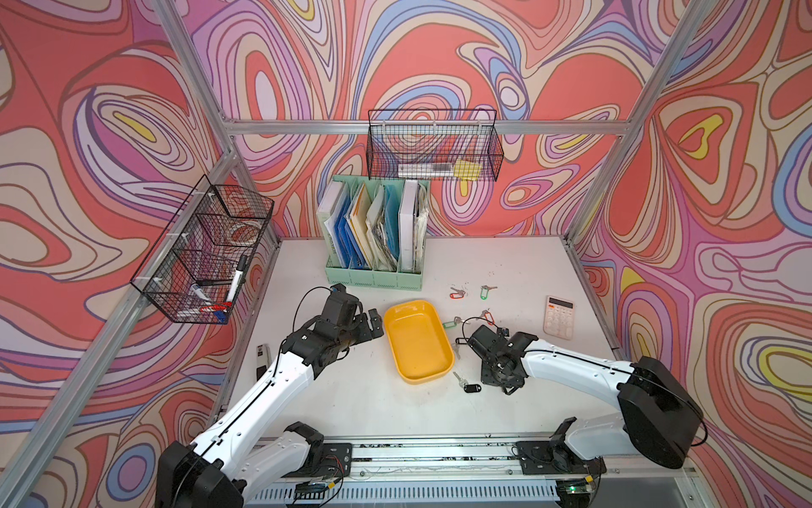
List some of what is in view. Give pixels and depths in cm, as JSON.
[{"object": "green file organizer rack", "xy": [335, 274], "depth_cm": 104.7}, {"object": "documents and folders", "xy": [368, 227], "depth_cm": 94.6}]
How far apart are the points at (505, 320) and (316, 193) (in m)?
0.786
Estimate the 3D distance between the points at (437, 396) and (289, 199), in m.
0.838
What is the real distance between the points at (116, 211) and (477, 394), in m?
0.915
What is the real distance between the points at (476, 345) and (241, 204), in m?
0.835
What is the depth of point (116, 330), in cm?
56.1
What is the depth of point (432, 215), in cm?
119.7
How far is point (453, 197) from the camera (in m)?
1.135
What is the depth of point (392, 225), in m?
0.990
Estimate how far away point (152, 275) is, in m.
0.632
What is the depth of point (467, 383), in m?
0.867
